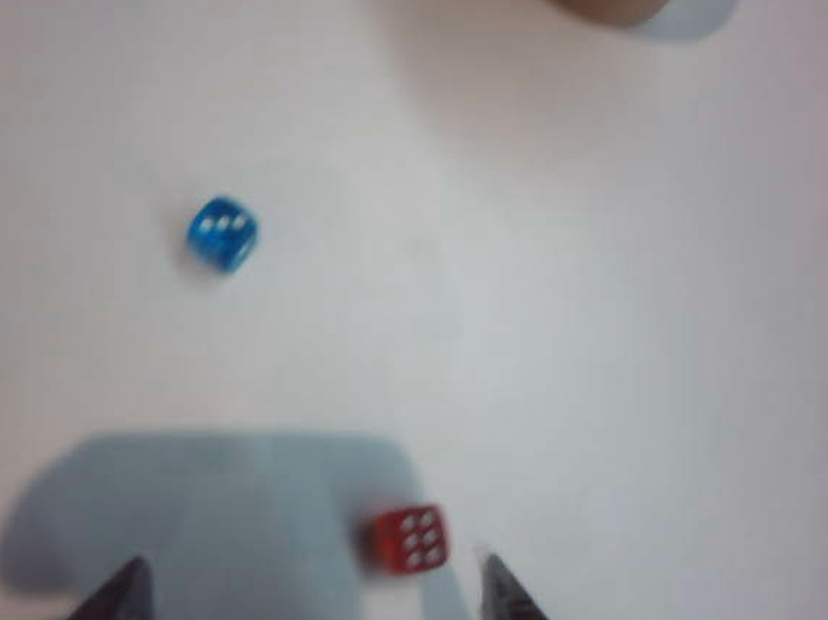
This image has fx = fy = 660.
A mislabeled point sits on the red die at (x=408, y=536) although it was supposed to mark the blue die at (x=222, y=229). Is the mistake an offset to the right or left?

right

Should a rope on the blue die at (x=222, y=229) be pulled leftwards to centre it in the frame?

no

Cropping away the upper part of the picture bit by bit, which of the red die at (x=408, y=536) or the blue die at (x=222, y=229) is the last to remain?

the red die

